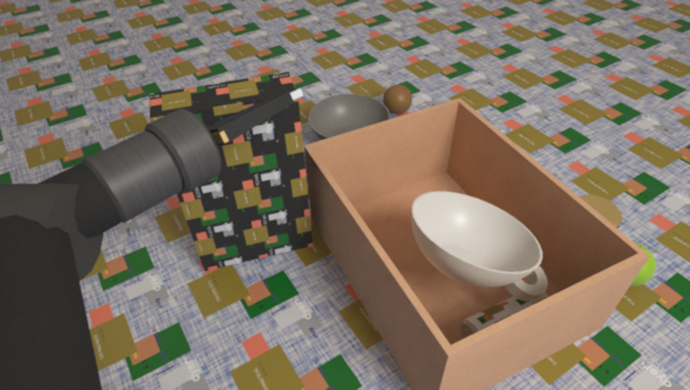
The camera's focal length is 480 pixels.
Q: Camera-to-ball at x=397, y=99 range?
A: 42.2 in
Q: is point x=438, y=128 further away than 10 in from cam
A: Yes
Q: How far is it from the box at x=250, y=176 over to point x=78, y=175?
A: 11.1 in
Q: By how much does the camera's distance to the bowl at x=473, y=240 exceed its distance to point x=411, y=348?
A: 4.7 in
